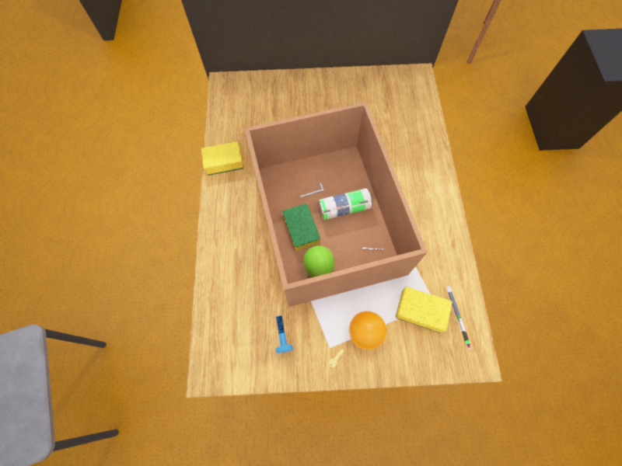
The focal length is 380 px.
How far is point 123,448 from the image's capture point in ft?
5.188

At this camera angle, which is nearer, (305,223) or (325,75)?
(305,223)

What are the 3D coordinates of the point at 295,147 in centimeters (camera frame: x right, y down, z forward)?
(-4.2, -22.4, 99.6)

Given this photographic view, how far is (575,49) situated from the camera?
180.6 cm

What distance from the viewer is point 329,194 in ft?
3.311

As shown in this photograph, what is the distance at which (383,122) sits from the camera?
1102 millimetres

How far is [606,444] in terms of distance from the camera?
1.576 meters

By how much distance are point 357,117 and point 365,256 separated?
1.143 feet

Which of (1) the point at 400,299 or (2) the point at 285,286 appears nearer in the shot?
(2) the point at 285,286

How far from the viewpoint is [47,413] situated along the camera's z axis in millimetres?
1219

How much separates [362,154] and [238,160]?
1.098 ft

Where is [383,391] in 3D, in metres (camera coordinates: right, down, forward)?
(0.318, 0.693, 1.659)

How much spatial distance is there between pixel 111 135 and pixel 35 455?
1634 mm

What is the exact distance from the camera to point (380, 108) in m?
1.122

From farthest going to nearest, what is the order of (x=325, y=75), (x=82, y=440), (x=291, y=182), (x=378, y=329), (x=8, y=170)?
(x=8, y=170)
(x=82, y=440)
(x=325, y=75)
(x=291, y=182)
(x=378, y=329)

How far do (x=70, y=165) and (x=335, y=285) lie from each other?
1954 millimetres

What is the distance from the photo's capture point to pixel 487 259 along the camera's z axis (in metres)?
1.886
